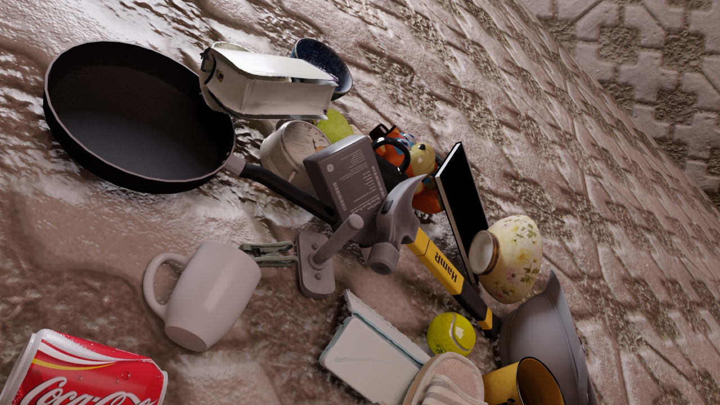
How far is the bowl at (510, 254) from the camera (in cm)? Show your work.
Edges: (506, 217), (506, 304)
Actual size ~ 13.9 cm
Size in the image = 304 - 217 = 87 px
Focal length ~ 520 px
Distance = focal length * actual size / size in the image = 520 * 13.9 / 87 = 83.1 cm
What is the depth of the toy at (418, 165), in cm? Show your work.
Edges: (379, 123), (442, 211)
Actual size ~ 18.1 cm
Size in the image = sqrt((442 - 379)**2 + (211 - 123)**2) = 108 px
Distance = focal length * actual size / size in the image = 520 * 18.1 / 108 = 87.1 cm
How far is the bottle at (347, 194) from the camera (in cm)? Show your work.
Edges: (320, 150), (367, 259)
Actual size ~ 16.0 cm
Size in the image = sqrt((367 - 320)**2 + (259 - 150)**2) = 119 px
Distance = focal length * actual size / size in the image = 520 * 16.0 / 119 = 69.9 cm
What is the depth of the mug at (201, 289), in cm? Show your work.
Edges: (142, 280), (260, 280)
Actual size ~ 11.5 cm
Size in the image = 260 - 142 = 118 px
Distance = focal length * actual size / size in the image = 520 * 11.5 / 118 = 50.7 cm
